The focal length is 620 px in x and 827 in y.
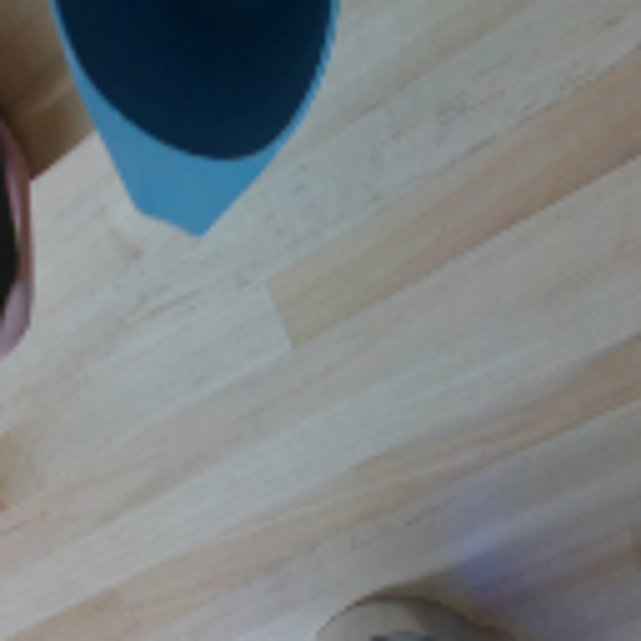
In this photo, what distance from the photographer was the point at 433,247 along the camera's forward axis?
304mm

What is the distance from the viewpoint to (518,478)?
0.36 m

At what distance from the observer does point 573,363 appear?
330mm

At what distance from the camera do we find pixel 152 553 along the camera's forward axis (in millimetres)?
395

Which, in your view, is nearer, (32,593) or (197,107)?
(197,107)

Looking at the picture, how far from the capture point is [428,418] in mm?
346

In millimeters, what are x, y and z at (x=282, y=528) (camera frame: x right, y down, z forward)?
(-24, 97, 383)

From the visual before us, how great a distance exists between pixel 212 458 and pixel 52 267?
0.12m

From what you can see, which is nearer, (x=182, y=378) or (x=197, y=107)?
(x=197, y=107)

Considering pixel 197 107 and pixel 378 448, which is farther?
pixel 378 448

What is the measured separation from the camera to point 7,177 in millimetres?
272

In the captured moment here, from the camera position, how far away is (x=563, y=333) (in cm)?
32.3

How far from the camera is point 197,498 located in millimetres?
375

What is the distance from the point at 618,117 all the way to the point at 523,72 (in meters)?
0.05

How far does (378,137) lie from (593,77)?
9.4 centimetres

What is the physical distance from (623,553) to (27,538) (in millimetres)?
371

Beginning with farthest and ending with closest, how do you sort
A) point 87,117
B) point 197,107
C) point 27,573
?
1. point 27,573
2. point 87,117
3. point 197,107

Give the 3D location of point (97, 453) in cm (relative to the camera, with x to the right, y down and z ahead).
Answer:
(-13.0, 5.9, 36.3)

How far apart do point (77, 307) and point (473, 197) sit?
205 mm

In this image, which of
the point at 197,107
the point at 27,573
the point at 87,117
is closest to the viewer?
the point at 197,107

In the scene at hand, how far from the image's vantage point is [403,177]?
29.0 cm

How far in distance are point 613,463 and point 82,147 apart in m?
0.31

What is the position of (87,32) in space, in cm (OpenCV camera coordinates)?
(-6.6, -6.1, 17.7)
